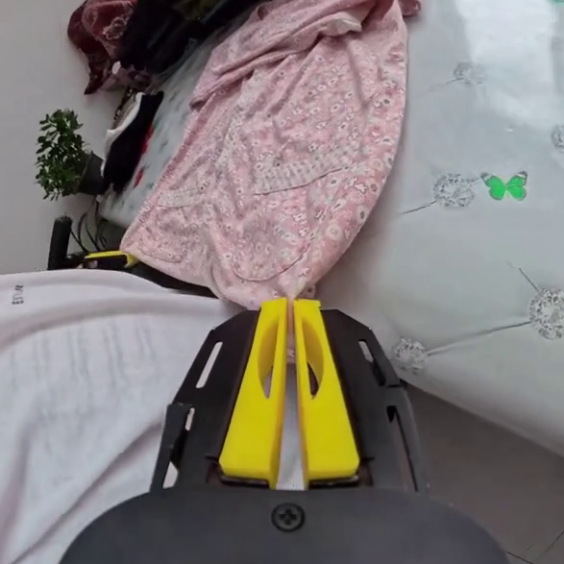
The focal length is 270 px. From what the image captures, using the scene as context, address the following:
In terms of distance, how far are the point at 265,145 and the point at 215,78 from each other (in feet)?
1.091

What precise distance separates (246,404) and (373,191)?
0.185m

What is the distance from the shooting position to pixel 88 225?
1171mm

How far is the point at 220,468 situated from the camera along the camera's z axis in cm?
5.7

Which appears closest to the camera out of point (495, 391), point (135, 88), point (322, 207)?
point (495, 391)

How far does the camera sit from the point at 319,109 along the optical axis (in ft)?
0.884

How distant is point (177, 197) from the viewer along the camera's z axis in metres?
0.460

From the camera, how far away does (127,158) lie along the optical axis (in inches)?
30.22

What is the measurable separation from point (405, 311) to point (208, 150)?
16.21 inches

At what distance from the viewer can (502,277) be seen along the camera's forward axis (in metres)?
0.145

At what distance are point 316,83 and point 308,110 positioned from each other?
4.2cm

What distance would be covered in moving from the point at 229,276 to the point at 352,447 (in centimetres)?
25.6

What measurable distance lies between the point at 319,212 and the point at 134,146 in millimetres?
837

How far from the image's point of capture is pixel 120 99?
1108 millimetres

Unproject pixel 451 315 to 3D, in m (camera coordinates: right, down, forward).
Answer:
(0.118, 0.021, 0.166)

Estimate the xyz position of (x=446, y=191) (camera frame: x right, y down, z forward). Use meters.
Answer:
(0.123, -0.070, 0.177)

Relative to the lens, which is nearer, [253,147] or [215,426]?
[215,426]

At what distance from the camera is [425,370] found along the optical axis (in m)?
0.179

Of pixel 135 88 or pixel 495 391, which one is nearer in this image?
pixel 495 391

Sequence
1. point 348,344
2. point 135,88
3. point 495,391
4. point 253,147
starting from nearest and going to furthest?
1. point 348,344
2. point 495,391
3. point 253,147
4. point 135,88

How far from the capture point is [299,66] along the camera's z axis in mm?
301

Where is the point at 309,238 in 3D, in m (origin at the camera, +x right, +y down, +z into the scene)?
(0.024, -0.038, 0.236)
